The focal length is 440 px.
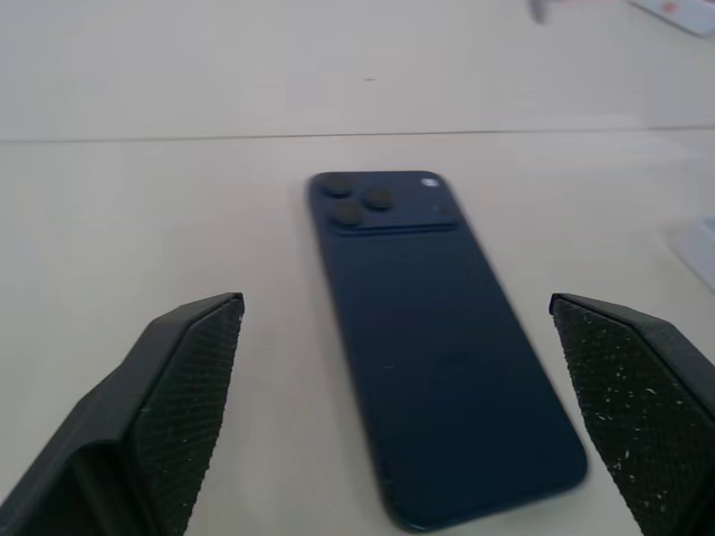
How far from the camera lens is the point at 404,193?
203 mm

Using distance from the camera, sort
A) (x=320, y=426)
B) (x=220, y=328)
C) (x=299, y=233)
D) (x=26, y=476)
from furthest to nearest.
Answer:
(x=299, y=233) → (x=320, y=426) → (x=220, y=328) → (x=26, y=476)

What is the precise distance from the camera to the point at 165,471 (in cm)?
6.3

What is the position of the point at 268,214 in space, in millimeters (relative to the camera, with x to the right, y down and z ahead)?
(-38, -23, 189)

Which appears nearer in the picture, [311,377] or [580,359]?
[580,359]

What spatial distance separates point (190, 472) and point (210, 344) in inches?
0.85

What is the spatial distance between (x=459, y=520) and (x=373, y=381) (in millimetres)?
44

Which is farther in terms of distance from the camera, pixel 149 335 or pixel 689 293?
pixel 689 293

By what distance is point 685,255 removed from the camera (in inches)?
9.44

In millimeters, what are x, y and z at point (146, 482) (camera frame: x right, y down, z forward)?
(-28, 29, 59)

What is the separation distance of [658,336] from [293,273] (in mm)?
124

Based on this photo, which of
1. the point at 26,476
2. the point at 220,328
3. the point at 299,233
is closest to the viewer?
the point at 26,476

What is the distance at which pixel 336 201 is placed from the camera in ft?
0.625

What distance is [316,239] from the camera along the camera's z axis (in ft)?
0.592

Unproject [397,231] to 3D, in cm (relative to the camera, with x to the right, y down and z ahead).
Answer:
(1.6, -1.6, 18.7)

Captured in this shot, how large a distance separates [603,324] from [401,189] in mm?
134

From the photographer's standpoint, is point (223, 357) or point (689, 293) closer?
point (223, 357)

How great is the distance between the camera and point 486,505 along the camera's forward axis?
12.0cm

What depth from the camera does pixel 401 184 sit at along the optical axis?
0.678 ft

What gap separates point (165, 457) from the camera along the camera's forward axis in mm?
64

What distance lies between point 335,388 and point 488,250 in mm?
105

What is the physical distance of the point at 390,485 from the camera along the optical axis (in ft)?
0.393
